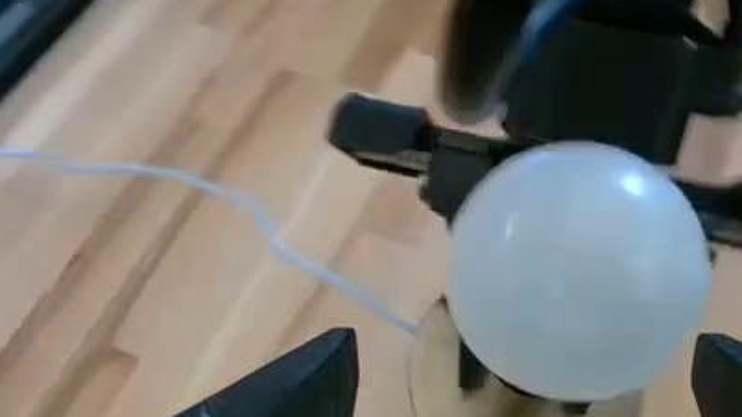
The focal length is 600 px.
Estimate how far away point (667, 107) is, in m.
0.163
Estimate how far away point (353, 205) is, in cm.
42.6
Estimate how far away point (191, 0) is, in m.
0.515
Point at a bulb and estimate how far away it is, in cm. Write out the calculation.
Position in the image: (591, 220)
Opposite edges: (451, 261), (709, 282)
Size in the image = sqrt((709 - 451)^2 + (282 - 261)^2) = 259 px
Actual size ≈ 6.2 cm
Depth = focal length * actual size / size in the image = 600 * 6.2 / 259 = 14.4 cm
